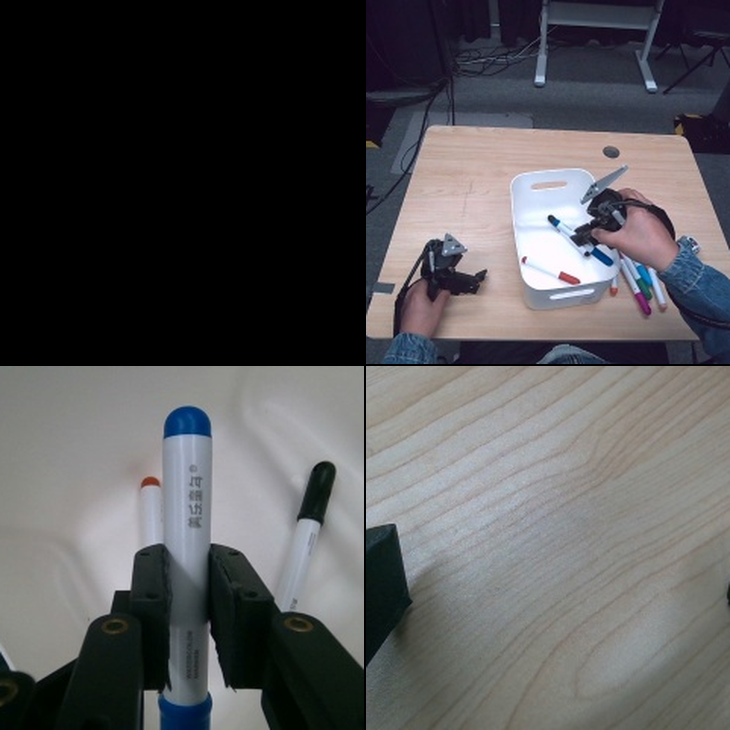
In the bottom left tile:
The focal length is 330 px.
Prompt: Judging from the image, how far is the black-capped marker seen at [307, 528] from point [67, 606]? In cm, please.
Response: 17.4cm

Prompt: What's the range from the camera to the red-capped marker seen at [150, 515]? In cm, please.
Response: 24.4cm

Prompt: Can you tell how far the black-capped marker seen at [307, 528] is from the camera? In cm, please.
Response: 22.3cm

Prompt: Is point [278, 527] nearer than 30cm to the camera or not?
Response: yep

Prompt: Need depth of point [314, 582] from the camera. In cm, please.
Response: 23.2cm

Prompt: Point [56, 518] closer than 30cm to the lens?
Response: yep

